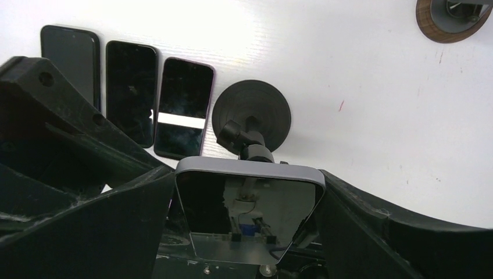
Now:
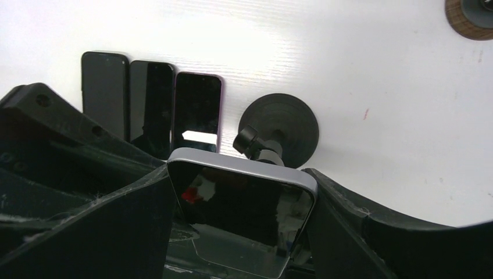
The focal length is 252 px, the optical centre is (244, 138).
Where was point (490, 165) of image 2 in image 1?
[440, 154]
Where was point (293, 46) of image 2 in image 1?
[275, 36]
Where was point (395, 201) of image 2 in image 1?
[360, 187]
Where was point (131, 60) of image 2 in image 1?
[104, 39]
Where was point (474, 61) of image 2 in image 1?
[435, 62]
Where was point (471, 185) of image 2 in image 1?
[424, 171]
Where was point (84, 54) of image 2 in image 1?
[44, 27]
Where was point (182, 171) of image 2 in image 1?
moved
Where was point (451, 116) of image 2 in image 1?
[413, 111]
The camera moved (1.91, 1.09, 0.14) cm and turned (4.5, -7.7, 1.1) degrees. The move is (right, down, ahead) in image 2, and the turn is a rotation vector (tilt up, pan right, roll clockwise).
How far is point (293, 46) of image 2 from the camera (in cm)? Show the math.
Same point in image 1: (275, 36)
Lens distortion: small
Corrected for the turn = (275, 36) rotated by (-4.5, 7.7, -1.1) degrees = (307, 55)
Disparity in x = 307 - 293 = 14 px
Pixels from centre = 307 - 244 = 63 px
Depth = (focal length · move right - pixels from centre · move ahead) / disparity = (252 · 1.91 - 63 · 0.14) / 14 = (481.32 - 8.82) / 14 = 472.5 / 14 = 33.8 cm
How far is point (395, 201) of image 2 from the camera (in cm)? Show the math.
Same point in image 1: (360, 187)
Lens distortion: small
Corrected for the turn = (360, 187) rotated by (-4.5, 7.7, -1.1) degrees = (408, 210)
Disparity in x = 408 - 395 = 13 px
Pixels from centre = 408 - 244 = 164 px
Depth = (focal length · move right - pixels from centre · move ahead) / disparity = (252 · 1.91 - 164 · 0.14) / 13 = (481.32 - 22.96) / 13 = 458.36 / 13 = 35.3 cm
